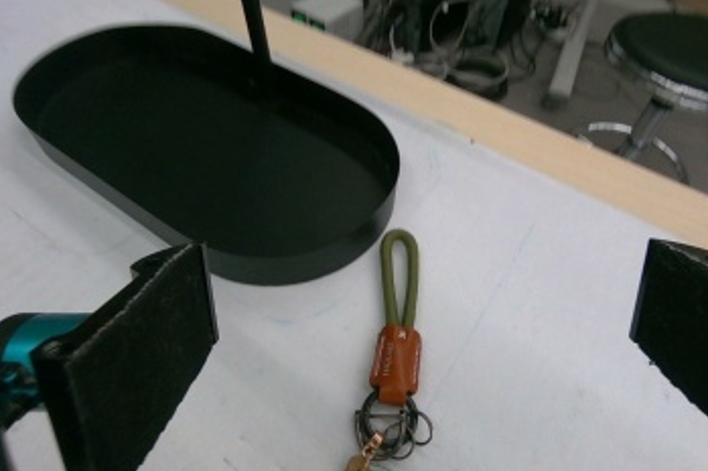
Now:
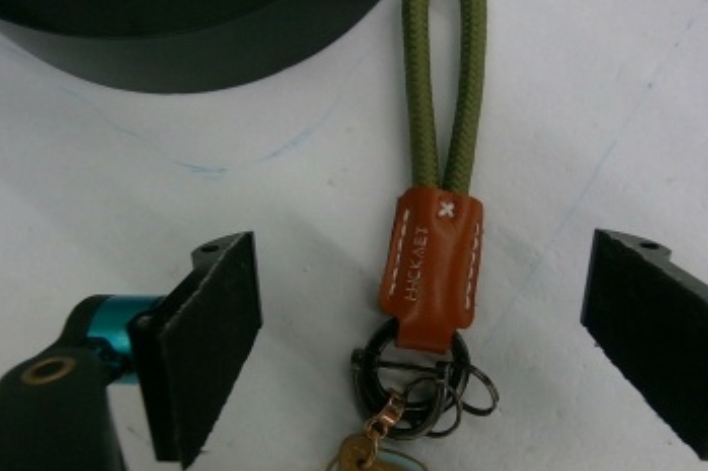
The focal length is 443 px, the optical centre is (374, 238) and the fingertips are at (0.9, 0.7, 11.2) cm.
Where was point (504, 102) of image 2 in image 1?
[429, 291]
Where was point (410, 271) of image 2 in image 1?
[385, 362]
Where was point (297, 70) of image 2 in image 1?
[329, 277]
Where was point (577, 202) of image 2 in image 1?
[469, 336]
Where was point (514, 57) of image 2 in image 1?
[432, 272]
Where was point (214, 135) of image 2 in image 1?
[287, 305]
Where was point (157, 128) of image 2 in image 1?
[258, 301]
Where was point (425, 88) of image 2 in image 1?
[390, 282]
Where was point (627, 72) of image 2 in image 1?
[487, 279]
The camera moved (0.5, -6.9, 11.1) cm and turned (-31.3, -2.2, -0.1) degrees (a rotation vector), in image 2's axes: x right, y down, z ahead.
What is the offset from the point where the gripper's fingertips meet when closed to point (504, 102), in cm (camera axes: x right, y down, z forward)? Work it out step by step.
Match in image 1: (429, 291)
Lens distortion: small
Without the rotation = (429, 291) rotated by (31.3, 2.2, 0.1) degrees = (453, 36)
Disparity in y = 36 - 102 = -66 px
Pixels from centre = 36 - 238 = -202 px
Depth = (focal length * move down - pixels from centre * move ahead) / disparity = (443 * (-6.9) - (-202) * 11.1) / (-66) = (-3056.7 - (-2242.2)) / (-66) = -814.5 / (-66) = 12.3 cm
Right of the camera = (x - centre x) * depth / focal length = (504 - 374) * 12.3 / 443 = 3.6 cm
Down from the camera = (y - centre y) * depth / focal length = (102 - 238) * 12.3 / 443 = -3.8 cm
From the fingertips = (right, down, depth) - fingertips = (3.6, -3.8, 12.3) - (0.9, 0.7, 11.2) = (2.7, -4.5, 1.1) cm
Between the fingers? no
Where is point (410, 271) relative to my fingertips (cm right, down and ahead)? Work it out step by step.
Match in image 1: (385, 362)
Lens distortion: small
Without the rotation = (385, 362) rotated by (31.3, 2.2, 0.1) degrees = (402, 114)
Disparity in y = 114 - 271 = -157 px
Pixels from centre = 114 - 238 = -124 px
Depth = (focal length * move down - pixels from centre * move ahead) / disparity = (443 * (-6.9) - (-124) * 11.1) / (-157) = (-3056.7 - (-1376.4)) / (-157) = -1680.3 / (-157) = 10.7 cm
Right of the camera = (x - centre x) * depth / focal length = (410 - 374) * 10.7 / 443 = 0.9 cm
Down from the camera = (y - centre y) * depth / focal length = (271 - 238) * 10.7 / 443 = 0.8 cm
From the fingertips = (right, down, depth) - fingertips = (0.9, 0.8, 10.7) - (0.9, 0.7, 11.2) = (0.0, 0.1, -0.5) cm
Between the fingers? yes
